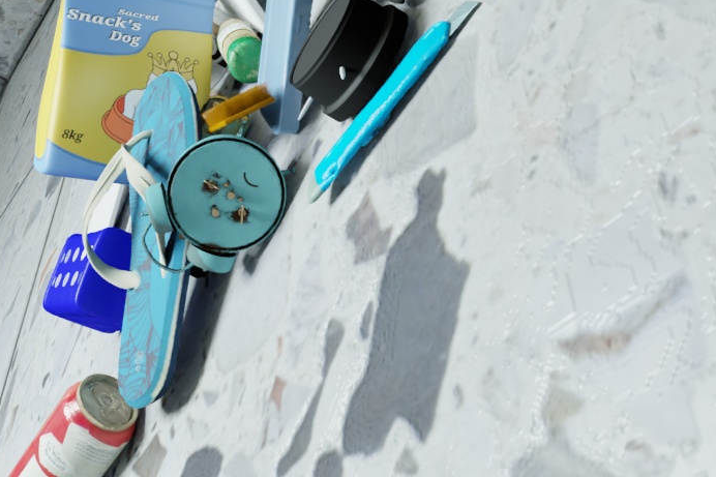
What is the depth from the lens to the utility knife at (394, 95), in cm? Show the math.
Edge pixels: (467, 1), (310, 194)
Real size parallel to the image plane: about 16.2 cm
Size in the image = sqrt((467 - 310)^2 + (194 - 1)^2) = 249 px
Focal length: about 950 px
Distance = focal length * real size / size in the image = 950 * 16.2 / 249 = 61.8 cm
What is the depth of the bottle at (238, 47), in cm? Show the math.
Edge pixels: (239, 19), (239, 82)
Real size parallel to the image plane: about 6.1 cm
Size in the image = 82 - 19 = 63 px
Distance = focal length * real size / size in the image = 950 * 6.1 / 63 = 92.0 cm
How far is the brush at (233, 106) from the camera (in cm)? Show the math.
Edge pixels: (204, 124), (268, 90)
Real size parallel to the image plane: about 5.9 cm
Size in the image = sqrt((268 - 204)^2 + (124 - 90)^2) = 72 px
Distance = focal length * real size / size in the image = 950 * 5.9 / 72 = 77.8 cm
